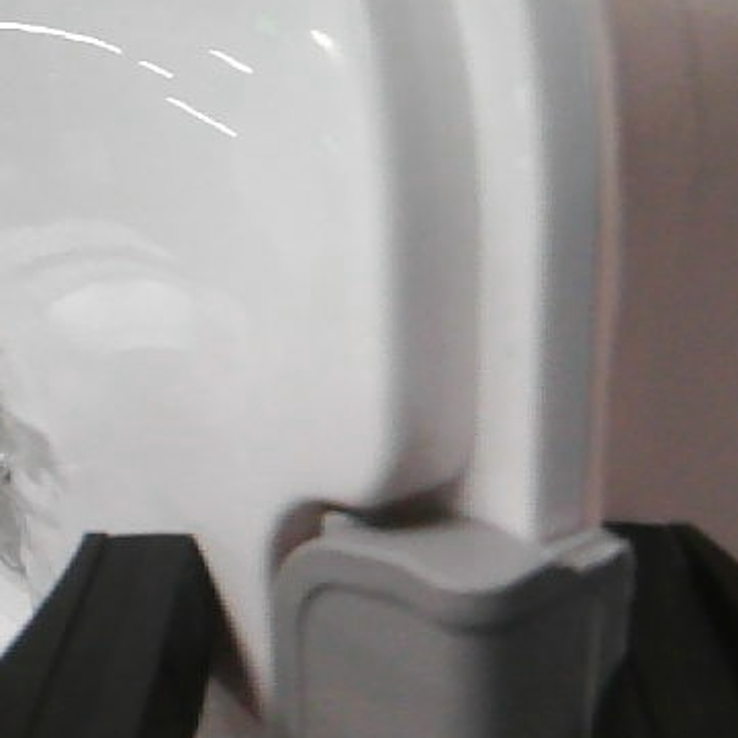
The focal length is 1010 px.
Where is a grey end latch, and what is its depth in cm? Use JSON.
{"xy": [450, 651], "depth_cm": 8.6}
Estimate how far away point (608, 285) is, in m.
0.096
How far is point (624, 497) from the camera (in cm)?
10.5
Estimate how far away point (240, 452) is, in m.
0.112
